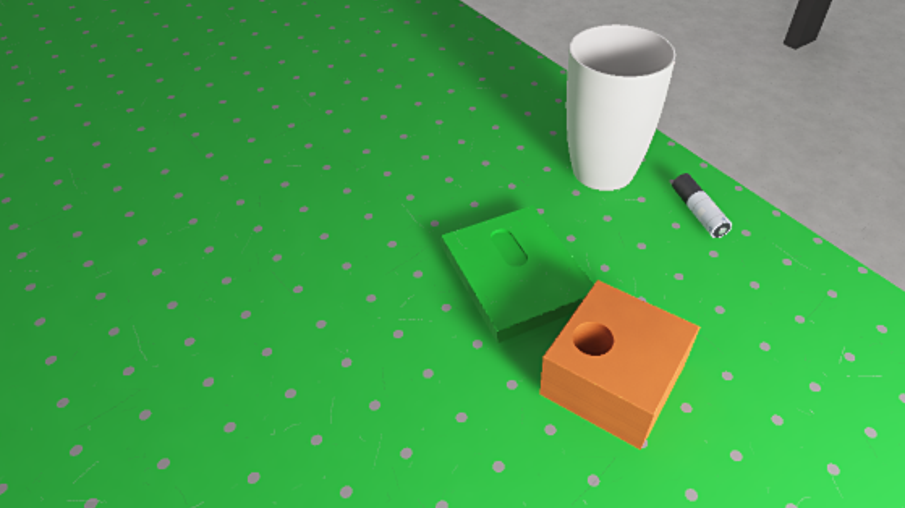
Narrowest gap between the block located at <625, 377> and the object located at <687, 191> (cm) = 12.6
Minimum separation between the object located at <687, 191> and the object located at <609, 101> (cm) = 3.2
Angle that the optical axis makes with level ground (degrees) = 47
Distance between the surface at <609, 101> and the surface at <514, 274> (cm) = 15.0
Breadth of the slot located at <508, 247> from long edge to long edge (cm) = 1.8
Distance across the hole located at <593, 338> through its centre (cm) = 2.6
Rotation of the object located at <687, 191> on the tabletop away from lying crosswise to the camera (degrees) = 74
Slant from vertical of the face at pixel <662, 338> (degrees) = 90
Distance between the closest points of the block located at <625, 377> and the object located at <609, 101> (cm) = 13.6
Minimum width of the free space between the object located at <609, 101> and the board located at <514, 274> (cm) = 5.9
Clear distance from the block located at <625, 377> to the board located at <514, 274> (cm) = 1.1
